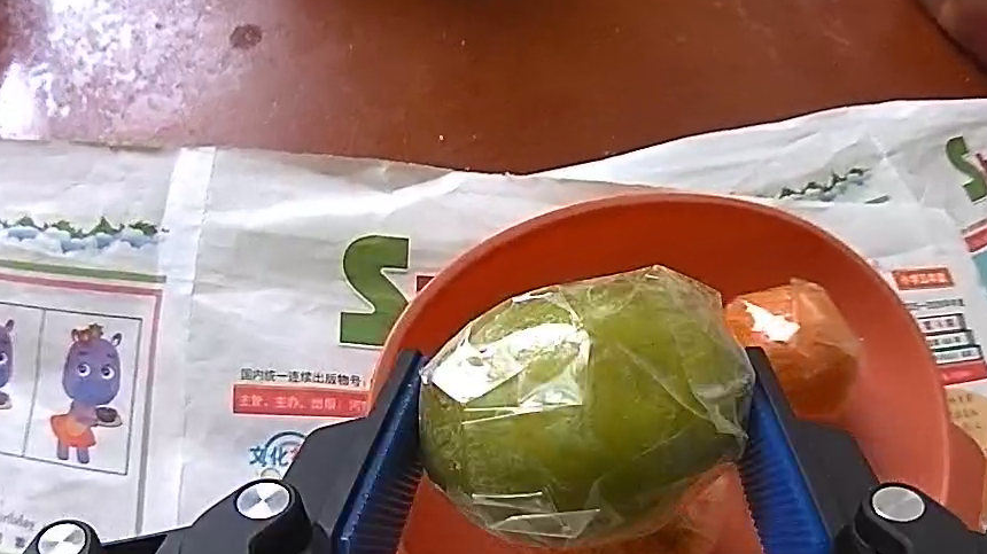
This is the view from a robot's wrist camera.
Using the plastic-wrapped green fruit at <584, 390> as the anchor, say whether the orange bowl at <906, 384> is right or left of it in the image.
A. left
B. right
-> B
Compared with 0.03 meters, is the plastic-wrapped green fruit at <584, 390> narrower?
A. Yes
B. No
-> B
